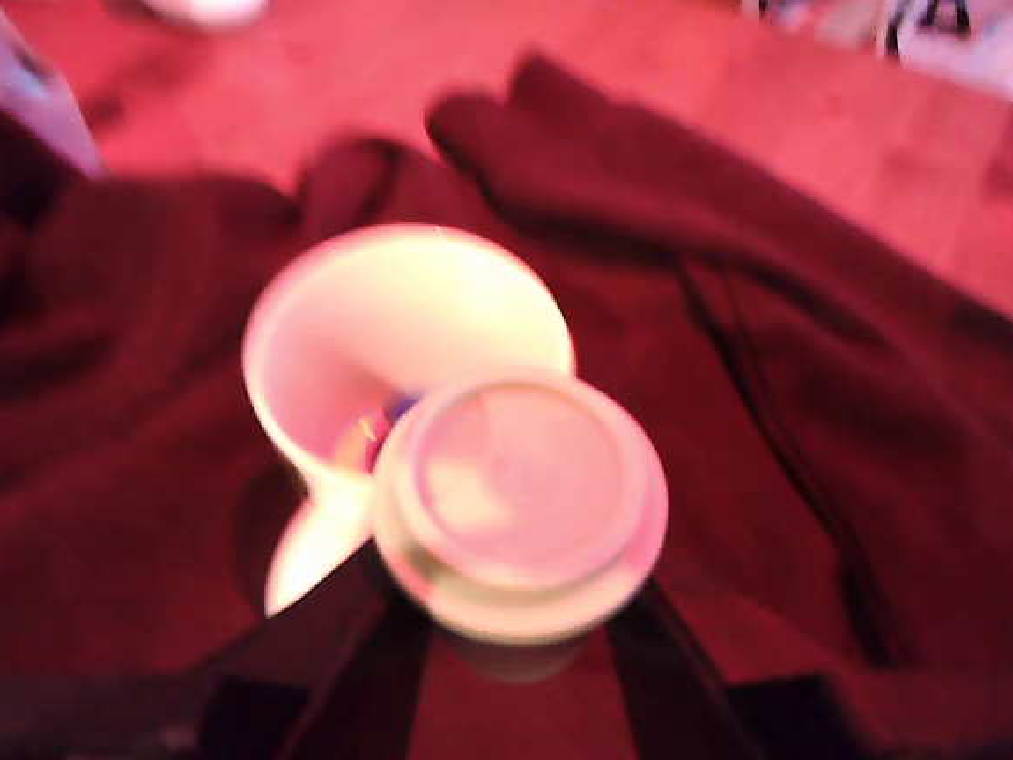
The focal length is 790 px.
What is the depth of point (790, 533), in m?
0.252
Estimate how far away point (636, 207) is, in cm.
32.0
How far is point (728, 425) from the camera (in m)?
0.280
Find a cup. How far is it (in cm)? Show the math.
Location: (520, 503)
Endpoints: (422, 398), (614, 610)
Size in pixels = √((614 − 422)² + (610 − 398)²) = 286 px
Physical size ≈ 3.5 cm
Distance = focal length × physical size / size in pixels = 790 × 3.5 / 286 = 9.7 cm
